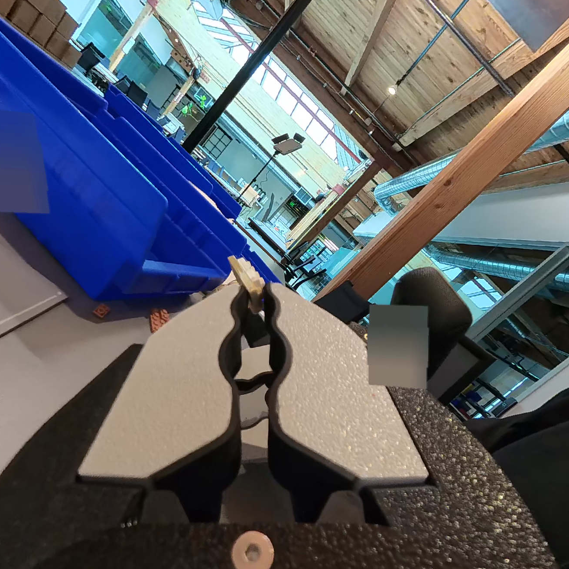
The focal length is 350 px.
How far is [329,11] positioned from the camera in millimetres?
5124

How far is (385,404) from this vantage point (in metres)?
0.077

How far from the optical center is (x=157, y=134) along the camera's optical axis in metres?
0.637

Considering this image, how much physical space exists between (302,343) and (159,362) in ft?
0.125

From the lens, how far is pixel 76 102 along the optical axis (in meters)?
0.450

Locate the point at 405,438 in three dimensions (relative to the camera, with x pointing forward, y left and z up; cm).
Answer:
(7.0, -2.4, -3.1)

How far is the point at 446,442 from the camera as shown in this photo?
0.069 m

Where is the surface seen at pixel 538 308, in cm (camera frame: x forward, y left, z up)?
(465.8, -316.7, -34.4)

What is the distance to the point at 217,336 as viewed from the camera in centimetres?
9.5

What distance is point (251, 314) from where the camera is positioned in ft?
1.216

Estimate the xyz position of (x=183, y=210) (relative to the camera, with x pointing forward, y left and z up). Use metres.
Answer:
(0.458, 0.134, 0.093)

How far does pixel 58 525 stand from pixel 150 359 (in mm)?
40

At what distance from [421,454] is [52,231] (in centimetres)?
30.3

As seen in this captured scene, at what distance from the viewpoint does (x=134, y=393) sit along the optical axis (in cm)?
7.5

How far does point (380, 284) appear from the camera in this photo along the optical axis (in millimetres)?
1834
